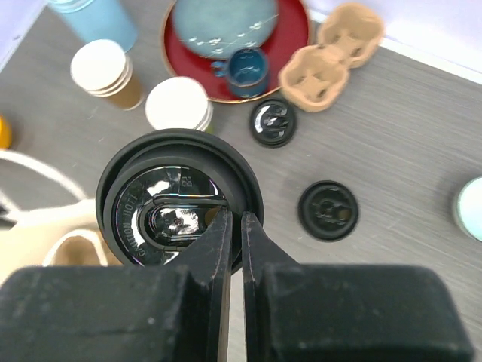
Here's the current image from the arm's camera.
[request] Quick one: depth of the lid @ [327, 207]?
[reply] 413 millimeters
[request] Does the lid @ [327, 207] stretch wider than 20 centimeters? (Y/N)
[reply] N
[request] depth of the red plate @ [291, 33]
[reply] 592 millimeters
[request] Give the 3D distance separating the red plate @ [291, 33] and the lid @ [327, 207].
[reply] 379 millimeters
